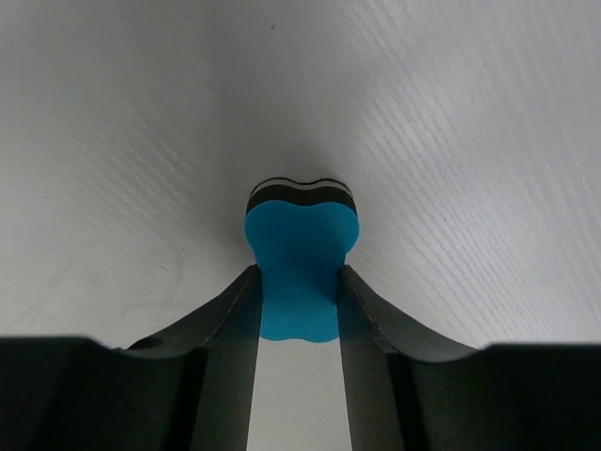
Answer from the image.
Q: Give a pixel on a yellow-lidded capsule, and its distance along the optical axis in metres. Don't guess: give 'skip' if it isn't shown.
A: skip
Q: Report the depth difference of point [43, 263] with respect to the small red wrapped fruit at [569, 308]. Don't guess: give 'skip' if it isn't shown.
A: skip
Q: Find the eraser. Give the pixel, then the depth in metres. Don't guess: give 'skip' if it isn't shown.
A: [299, 264], 0.137 m
